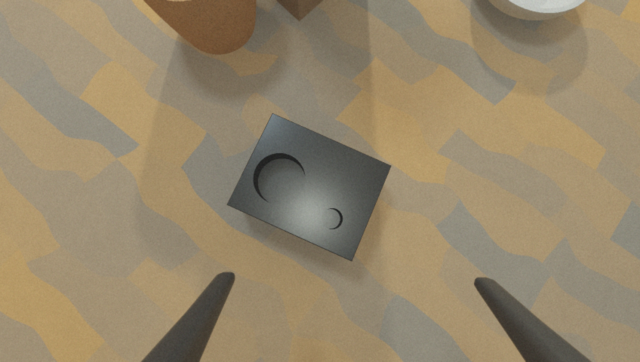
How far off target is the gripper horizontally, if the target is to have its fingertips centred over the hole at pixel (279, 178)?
0.055 m
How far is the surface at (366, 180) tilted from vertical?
90°
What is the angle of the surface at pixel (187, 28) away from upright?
9°
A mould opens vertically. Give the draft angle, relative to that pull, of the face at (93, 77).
90°
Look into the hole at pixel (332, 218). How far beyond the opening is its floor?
0.015 m
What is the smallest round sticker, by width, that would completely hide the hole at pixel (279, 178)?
0.030 m
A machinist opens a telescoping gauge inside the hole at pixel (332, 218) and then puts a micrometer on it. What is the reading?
0.012 m
